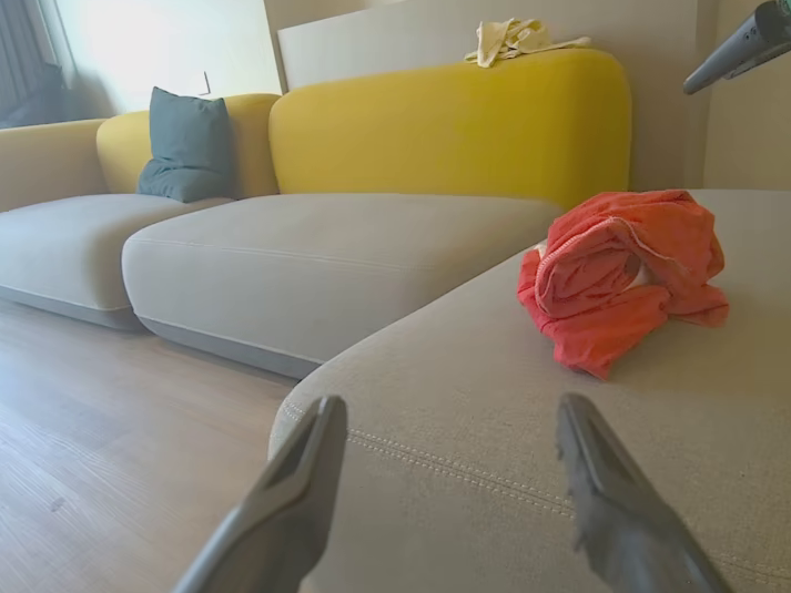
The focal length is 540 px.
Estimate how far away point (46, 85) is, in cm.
253.5
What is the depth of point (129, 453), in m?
1.077
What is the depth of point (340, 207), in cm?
128.1
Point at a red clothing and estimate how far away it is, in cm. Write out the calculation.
Location: (626, 264)
Edges: (532, 318), (715, 234)
Span in pixels = √((715 − 532)² + (318 − 234)²) = 201 px
Real span ≈ 18.0 cm
Depth = focal length × real span ÷ span in pixels = 540 × 18.0 ÷ 201 = 48.4 cm
